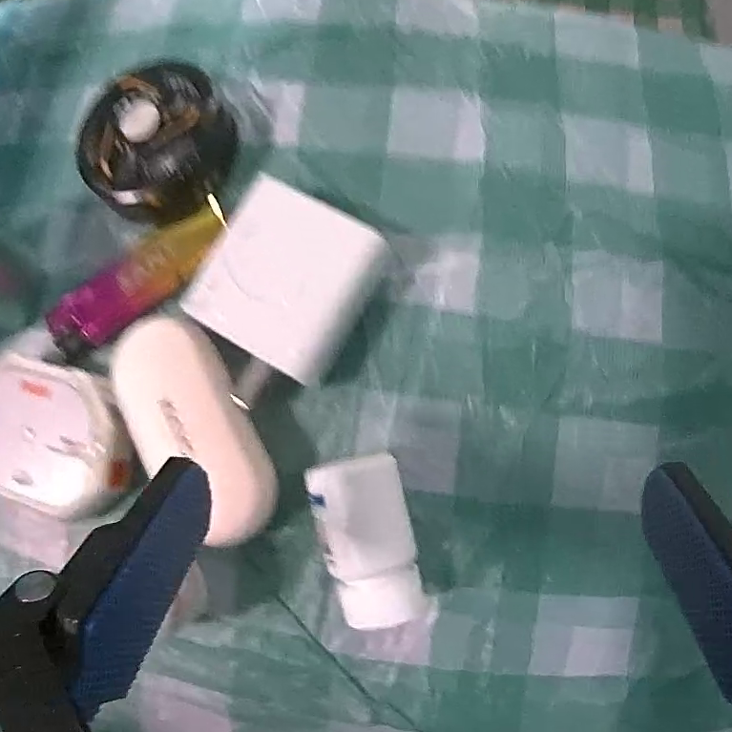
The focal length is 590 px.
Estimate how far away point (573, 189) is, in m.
0.20
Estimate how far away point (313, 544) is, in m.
0.18
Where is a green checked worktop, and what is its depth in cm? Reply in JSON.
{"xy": [639, 284], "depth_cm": 19.7}
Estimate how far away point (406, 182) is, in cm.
20.5
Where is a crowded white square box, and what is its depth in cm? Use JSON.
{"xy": [285, 284], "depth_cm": 17.0}
